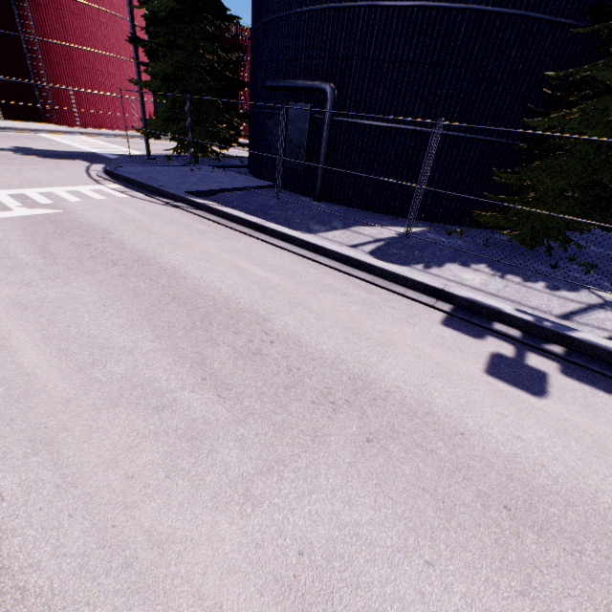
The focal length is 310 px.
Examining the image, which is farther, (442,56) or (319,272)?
(442,56)

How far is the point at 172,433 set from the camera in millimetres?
2955

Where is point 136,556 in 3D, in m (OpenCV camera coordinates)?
(-1.18, 1.73, 2.12)

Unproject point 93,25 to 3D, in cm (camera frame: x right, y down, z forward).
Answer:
(-1825, -2408, 2625)

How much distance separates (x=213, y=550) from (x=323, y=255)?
608 centimetres

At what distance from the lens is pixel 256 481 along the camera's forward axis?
8.73 feet

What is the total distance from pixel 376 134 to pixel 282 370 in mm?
10194

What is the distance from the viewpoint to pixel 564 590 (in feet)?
7.38

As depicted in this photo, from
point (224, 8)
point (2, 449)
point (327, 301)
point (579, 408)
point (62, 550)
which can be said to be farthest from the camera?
point (224, 8)

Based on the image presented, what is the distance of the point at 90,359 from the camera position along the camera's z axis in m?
3.67

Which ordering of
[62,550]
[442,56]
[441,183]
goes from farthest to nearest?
1. [441,183]
2. [442,56]
3. [62,550]

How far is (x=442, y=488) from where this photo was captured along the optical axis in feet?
9.21

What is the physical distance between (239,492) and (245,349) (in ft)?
6.20

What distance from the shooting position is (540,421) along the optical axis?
3674 mm

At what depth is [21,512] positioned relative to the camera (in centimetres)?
226

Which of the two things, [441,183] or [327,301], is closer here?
[327,301]

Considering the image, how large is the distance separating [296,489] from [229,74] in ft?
61.1

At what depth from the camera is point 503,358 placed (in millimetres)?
4719

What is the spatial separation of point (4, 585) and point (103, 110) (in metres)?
38.1

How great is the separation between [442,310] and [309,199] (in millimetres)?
8661

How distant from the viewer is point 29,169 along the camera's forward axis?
11.8 m

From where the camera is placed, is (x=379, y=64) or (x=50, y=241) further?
(x=379, y=64)

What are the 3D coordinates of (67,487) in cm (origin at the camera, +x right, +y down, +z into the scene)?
(-191, 145, 244)
